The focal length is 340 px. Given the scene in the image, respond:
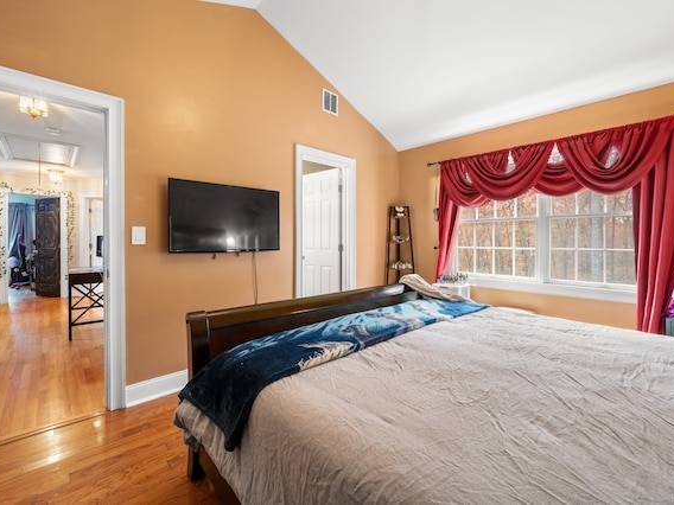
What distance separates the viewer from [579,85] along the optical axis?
3.01m

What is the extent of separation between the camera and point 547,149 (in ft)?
10.7

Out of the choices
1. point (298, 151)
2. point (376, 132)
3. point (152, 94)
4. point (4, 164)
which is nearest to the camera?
point (152, 94)

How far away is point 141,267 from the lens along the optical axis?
8.00 ft

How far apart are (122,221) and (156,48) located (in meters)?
1.31

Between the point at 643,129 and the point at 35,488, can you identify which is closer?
the point at 35,488

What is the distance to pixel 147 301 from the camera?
247 centimetres

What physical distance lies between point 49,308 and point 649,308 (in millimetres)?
7586

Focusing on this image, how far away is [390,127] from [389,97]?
52 cm

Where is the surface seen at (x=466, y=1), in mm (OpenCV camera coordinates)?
(971, -1881, 2573)

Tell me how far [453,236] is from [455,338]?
2605mm

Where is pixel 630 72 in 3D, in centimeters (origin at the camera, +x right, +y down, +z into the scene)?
(234, -144, 278)

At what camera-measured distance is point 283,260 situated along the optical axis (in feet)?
10.9

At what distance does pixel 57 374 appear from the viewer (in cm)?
283

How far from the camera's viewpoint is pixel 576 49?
106 inches

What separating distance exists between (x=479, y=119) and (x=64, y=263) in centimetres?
728

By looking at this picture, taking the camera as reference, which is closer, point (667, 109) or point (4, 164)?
point (667, 109)

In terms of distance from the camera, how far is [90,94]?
2184 millimetres

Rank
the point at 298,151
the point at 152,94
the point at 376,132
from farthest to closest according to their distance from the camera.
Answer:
the point at 376,132
the point at 298,151
the point at 152,94

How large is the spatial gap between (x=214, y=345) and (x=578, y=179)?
3294mm

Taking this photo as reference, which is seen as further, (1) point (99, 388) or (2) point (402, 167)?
(2) point (402, 167)

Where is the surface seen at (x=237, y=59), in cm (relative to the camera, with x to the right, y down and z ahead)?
(-87, -168, 294)

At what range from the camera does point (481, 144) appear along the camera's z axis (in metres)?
3.84
